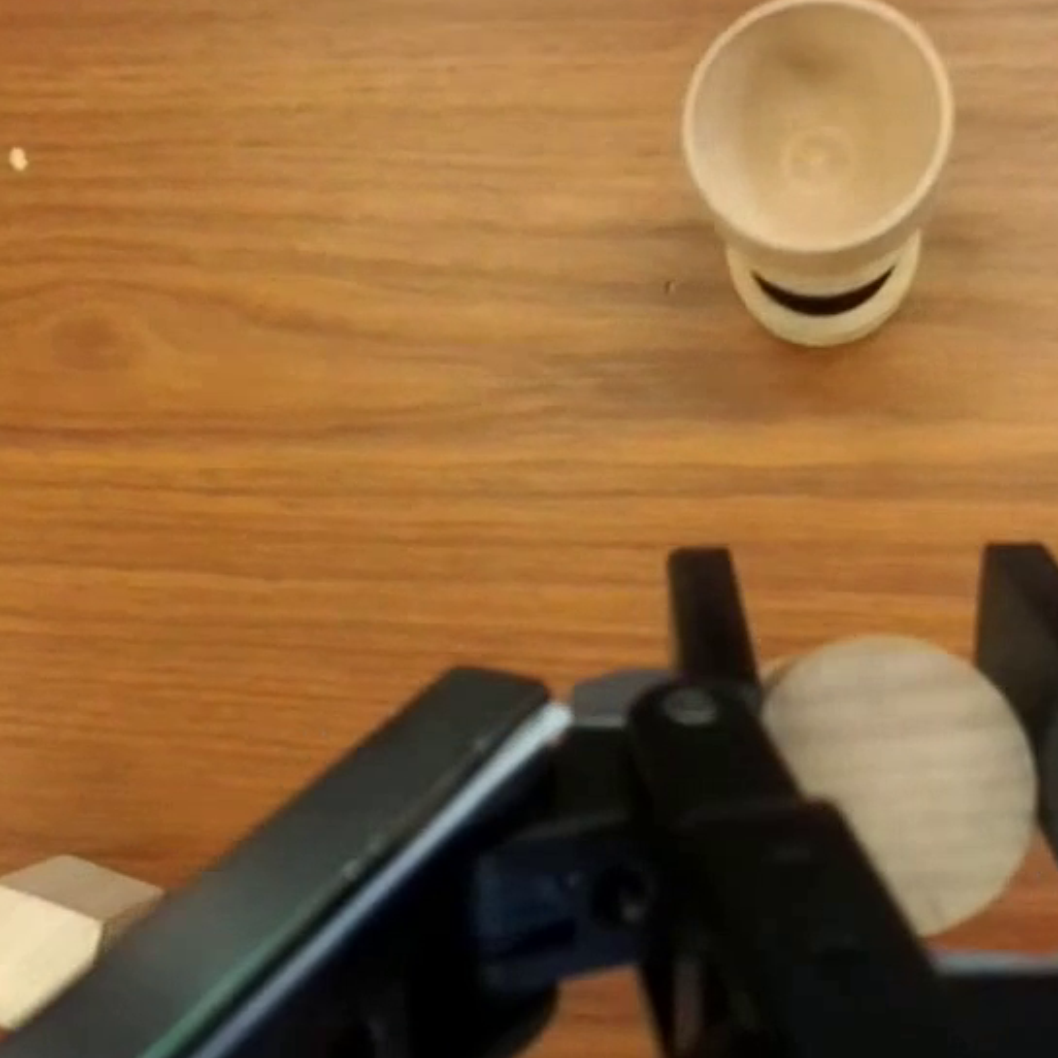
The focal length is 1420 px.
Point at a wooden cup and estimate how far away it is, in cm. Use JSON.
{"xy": [822, 101], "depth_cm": 25.1}
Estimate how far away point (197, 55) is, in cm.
34.2
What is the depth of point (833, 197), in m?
0.249
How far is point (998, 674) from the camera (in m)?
0.166
